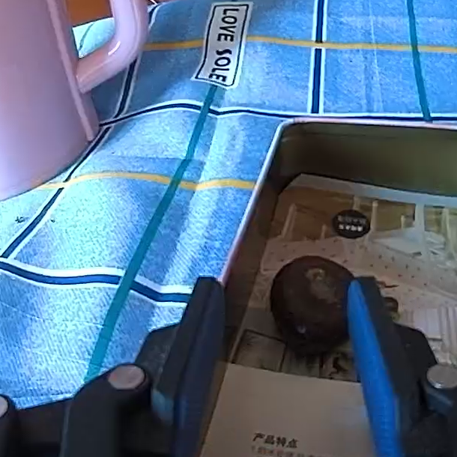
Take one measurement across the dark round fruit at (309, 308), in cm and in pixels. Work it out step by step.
Actual span ≈ 3.7 cm
Edges: (306, 355), (313, 256)
Span in the image = √((313 − 306)² + (355 − 256)²) = 99 px
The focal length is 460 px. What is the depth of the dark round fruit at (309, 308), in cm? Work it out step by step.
Depth = focal length × actual span / span in the image = 460 × 3.7 / 99 = 17.2 cm
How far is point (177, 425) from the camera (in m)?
0.071
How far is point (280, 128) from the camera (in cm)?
21.5
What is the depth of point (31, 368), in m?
0.156
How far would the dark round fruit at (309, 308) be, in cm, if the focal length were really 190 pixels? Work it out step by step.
Depth = focal length × actual span / span in the image = 190 × 3.7 / 99 = 7.1 cm
